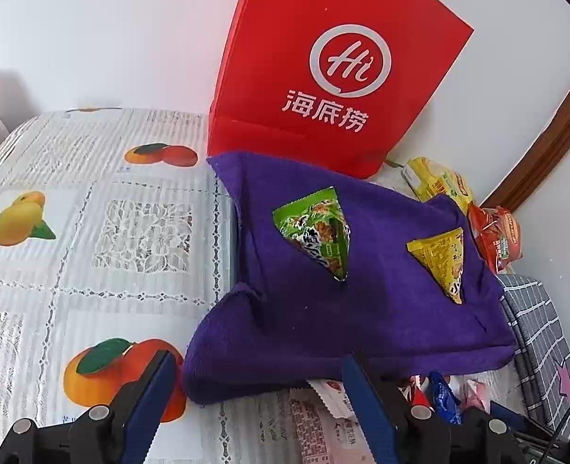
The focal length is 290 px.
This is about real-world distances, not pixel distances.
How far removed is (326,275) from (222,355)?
13.0cm

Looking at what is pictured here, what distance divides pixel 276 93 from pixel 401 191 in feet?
0.867

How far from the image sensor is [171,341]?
166 millimetres

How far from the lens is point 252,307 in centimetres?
17.9

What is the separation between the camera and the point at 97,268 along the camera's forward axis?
0.589 feet

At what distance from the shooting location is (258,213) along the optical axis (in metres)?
0.267

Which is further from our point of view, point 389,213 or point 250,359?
point 389,213

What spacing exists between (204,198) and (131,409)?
0.223m

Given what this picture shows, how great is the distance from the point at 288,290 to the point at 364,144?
21.4 cm

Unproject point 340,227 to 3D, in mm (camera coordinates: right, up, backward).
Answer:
(44, 5, -225)

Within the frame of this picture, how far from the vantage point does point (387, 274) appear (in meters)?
0.279

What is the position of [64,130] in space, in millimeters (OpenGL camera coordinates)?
(-275, 148, -275)

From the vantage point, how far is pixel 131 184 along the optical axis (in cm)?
24.8

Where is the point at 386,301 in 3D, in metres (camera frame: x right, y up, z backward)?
(0.097, -0.062, -0.255)

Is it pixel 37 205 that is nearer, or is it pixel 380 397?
pixel 380 397

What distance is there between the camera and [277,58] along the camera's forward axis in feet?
0.789

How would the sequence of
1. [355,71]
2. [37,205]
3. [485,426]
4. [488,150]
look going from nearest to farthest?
1. [485,426]
2. [37,205]
3. [355,71]
4. [488,150]

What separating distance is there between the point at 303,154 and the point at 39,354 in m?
0.325

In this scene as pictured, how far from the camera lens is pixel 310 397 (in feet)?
0.547

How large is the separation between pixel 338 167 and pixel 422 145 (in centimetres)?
24.7

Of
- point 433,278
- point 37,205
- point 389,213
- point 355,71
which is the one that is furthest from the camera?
point 389,213

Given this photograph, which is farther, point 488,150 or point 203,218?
point 488,150

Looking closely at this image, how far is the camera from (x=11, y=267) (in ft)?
0.488
